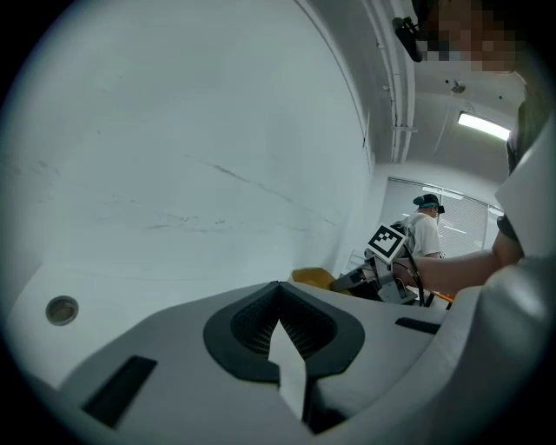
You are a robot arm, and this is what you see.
Operator: camera to point column 166, row 213 distance pls
Answer in cm.
Robot: Approx. 23.8cm.
Operator: camera to point column 257, row 249 distance pls
Answer in cm.
Robot: Approx. 47.1cm.
Operator: camera to point column 188, row 280 distance pls
Answer in cm.
Robot: Approx. 30.3cm.
Operator: camera to point column 188, row 116 distance pls
Answer in cm.
Robot: Approx. 21.2cm.
Operator: camera to point column 286, row 189 distance pls
Answer in cm.
Robot: Approx. 50.6cm.
